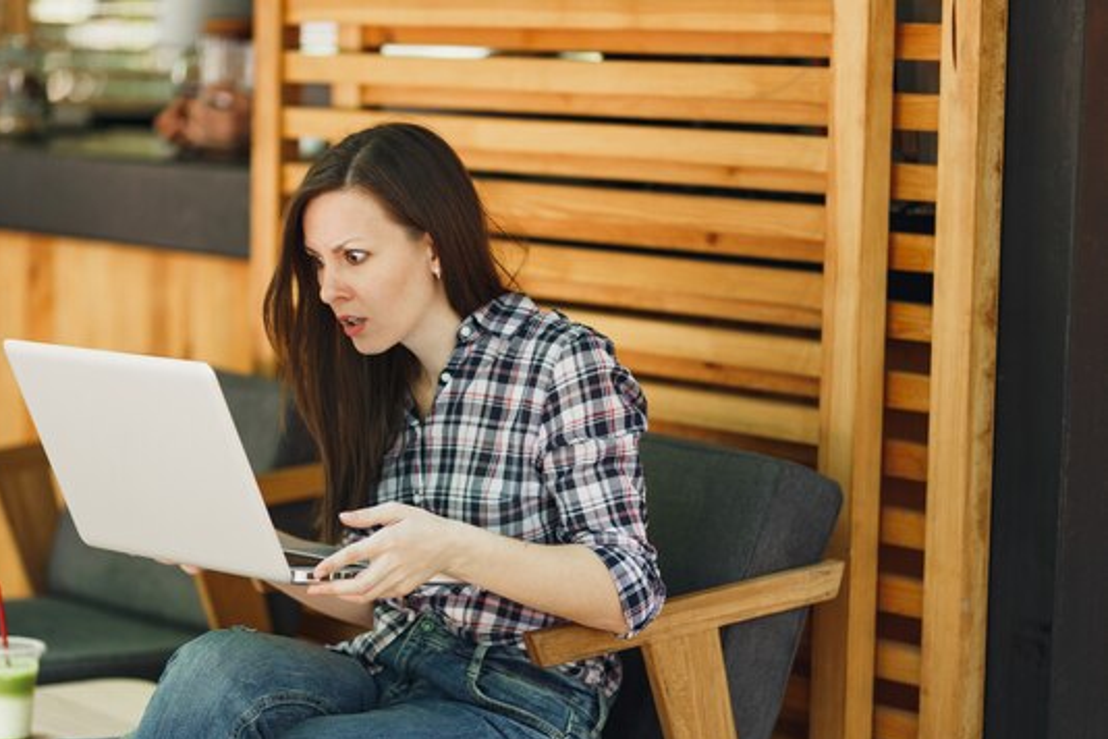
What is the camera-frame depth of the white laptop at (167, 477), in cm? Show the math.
Edge pixels: (4, 343), (313, 579)
Real size across the view: about 42.0 cm
Apparent size = sqrt((313 - 4)^2 + (579 - 343)^2) = 389 px
Focal length: about 3100 px
Distance from the camera = focal length * real size / apparent size = 3100 * 42.0 / 389 = 334.7 cm
